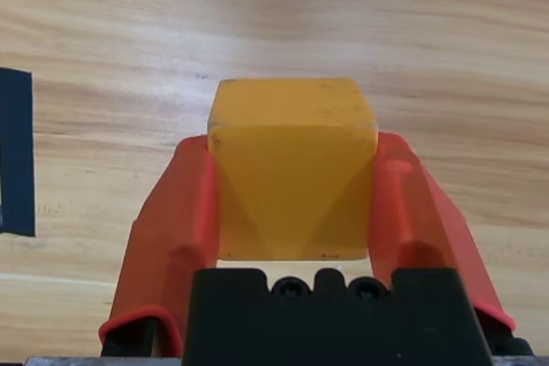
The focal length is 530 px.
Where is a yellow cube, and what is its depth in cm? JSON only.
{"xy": [291, 140], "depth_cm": 12.8}
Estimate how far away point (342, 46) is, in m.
0.287
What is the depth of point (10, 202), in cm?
31.2
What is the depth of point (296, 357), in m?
0.069
